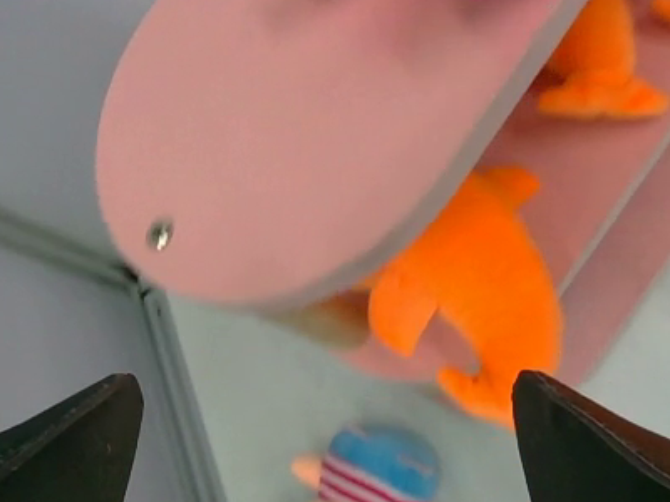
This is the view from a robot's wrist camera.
(1) Give me the depth of the spot at (51, 193).
A) 0.672 m
B) 2.727 m
C) 1.071 m
D) 1.709 m
Solution: A
(2) Give me the depth of the spot at (158, 96).
A) 0.528 m
B) 0.284 m
Solution: B
(3) Give me the depth of the spot at (263, 174).
A) 0.243 m
B) 0.136 m
C) 0.076 m
Solution: A
(4) Give me the depth of the spot at (203, 2).
A) 0.290 m
B) 0.454 m
Solution: A
(5) Give me the depth of the spot at (622, 66).
A) 0.231 m
B) 0.339 m
Solution: B
(6) Give me the depth of the spot at (148, 47).
A) 0.505 m
B) 0.298 m
C) 0.175 m
Solution: B
(7) How much is the distance from the spot at (51, 193) to the spot at (158, 96)?
A) 0.206 m
B) 0.444 m
Solution: B
